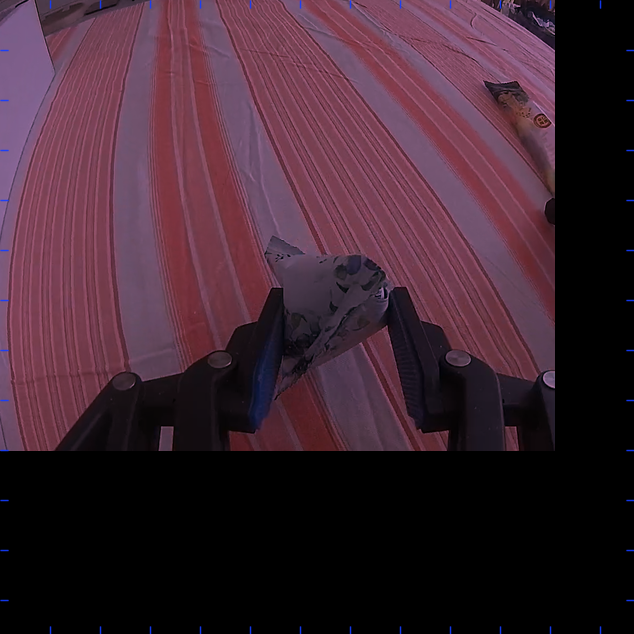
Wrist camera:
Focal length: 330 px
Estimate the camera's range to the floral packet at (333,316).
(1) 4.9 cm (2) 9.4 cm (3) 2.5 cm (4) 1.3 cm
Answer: (2) 9.4 cm
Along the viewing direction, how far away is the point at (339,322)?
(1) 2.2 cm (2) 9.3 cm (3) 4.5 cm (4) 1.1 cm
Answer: (2) 9.3 cm
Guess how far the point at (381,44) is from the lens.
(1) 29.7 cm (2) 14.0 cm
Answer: (1) 29.7 cm
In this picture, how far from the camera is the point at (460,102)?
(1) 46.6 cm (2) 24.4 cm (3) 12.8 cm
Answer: (2) 24.4 cm
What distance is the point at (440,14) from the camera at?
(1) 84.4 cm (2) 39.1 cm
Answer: (2) 39.1 cm
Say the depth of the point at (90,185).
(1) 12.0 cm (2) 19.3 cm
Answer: (2) 19.3 cm
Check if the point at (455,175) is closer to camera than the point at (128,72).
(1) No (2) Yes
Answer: (2) Yes
